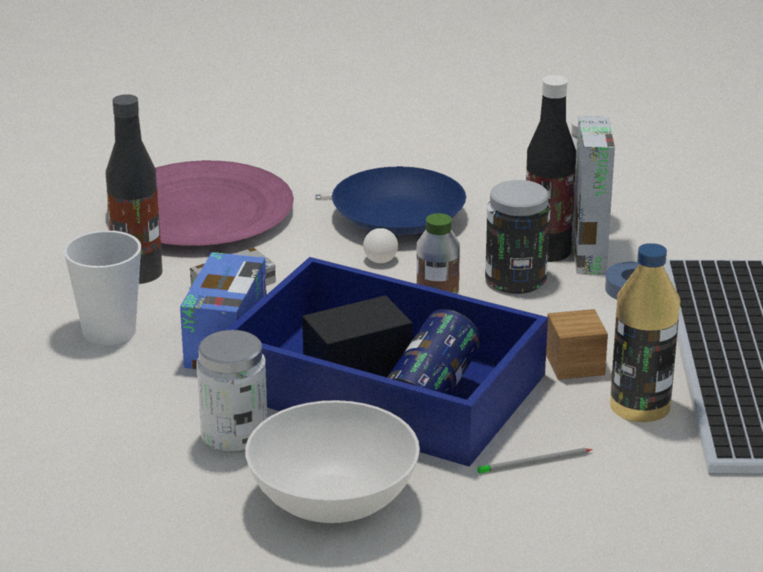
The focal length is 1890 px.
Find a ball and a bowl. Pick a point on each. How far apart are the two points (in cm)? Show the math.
Ball: at (380, 246), depth ≈ 231.2 cm
Bowl: at (397, 198), depth ≈ 248.0 cm
Difference in the image plane ≈ 7.0 cm
Depth difference = 248.0 − 231.2 = 16.8 cm
Distance = √(difference in the image plane² + depth difference²) = √(7.0² + 16.8²) = 18.2 cm
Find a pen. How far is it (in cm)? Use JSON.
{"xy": [533, 460], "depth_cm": 196.3}
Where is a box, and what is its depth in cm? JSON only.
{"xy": [219, 299], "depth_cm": 210.2}
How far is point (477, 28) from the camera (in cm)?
300.1
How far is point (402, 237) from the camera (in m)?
2.398
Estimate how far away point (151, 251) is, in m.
2.282
